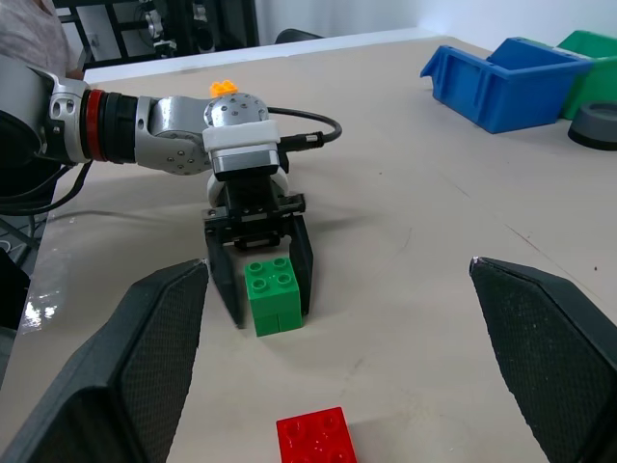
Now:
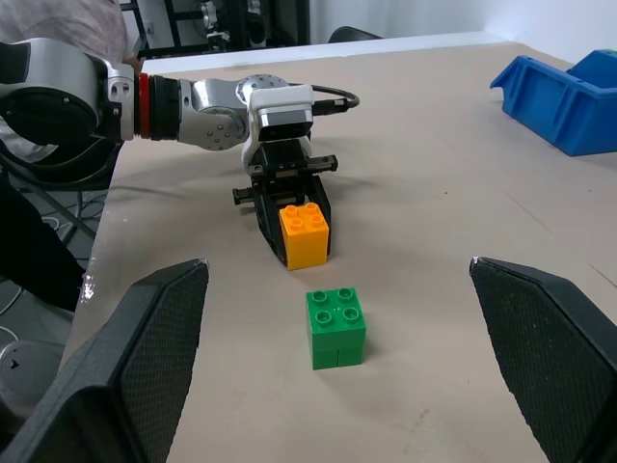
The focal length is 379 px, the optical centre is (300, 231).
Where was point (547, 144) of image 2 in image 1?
[471, 124]
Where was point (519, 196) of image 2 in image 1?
[446, 171]
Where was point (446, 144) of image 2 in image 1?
[382, 130]
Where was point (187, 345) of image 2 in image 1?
on the gripper
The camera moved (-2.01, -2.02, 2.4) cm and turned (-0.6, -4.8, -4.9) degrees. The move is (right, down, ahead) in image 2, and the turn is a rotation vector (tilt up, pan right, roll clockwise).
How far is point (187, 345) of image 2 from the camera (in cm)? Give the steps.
Same point in image 1: it moves with the camera, so can't triangulate
Depth ≈ 8.3 cm
